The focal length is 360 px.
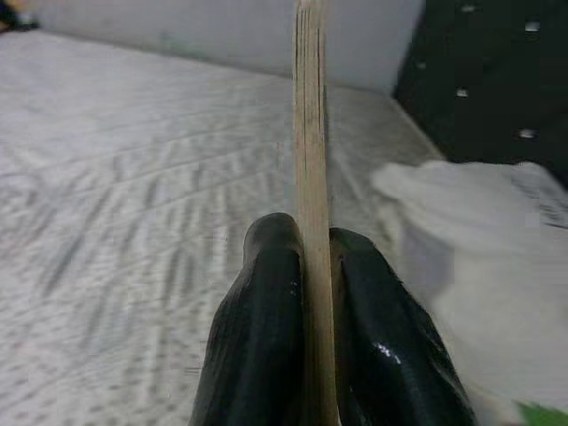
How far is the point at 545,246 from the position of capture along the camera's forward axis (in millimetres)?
448

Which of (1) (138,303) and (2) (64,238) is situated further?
(2) (64,238)

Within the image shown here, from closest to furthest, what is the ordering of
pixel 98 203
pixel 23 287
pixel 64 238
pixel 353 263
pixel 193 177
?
pixel 353 263 → pixel 23 287 → pixel 64 238 → pixel 98 203 → pixel 193 177

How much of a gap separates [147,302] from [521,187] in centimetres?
57.9

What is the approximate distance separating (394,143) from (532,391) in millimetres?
803

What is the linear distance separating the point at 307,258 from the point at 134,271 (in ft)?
1.566

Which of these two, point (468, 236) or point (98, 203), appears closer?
point (468, 236)

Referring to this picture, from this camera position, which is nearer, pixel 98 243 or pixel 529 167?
pixel 98 243

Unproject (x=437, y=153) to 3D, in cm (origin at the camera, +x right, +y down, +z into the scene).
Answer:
(43.8, -17.3, 103.9)

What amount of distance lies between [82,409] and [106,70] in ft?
3.243

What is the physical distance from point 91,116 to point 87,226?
39.5 centimetres

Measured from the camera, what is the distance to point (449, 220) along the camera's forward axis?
529 millimetres

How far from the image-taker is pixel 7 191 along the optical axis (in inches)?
22.86

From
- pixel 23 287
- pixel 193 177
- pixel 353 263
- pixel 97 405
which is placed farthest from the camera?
pixel 193 177

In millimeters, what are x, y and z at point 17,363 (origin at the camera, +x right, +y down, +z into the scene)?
(-282, 157, 378)

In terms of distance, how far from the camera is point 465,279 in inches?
17.56

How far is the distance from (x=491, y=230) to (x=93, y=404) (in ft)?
1.699

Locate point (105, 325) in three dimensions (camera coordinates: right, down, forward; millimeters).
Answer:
(-217, 133, 430)

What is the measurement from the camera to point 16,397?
1.162 ft

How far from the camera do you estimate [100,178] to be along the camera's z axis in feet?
2.133

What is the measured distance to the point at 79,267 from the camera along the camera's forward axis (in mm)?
488

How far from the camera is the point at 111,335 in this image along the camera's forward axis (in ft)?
1.383

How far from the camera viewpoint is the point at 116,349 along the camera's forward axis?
0.410 meters
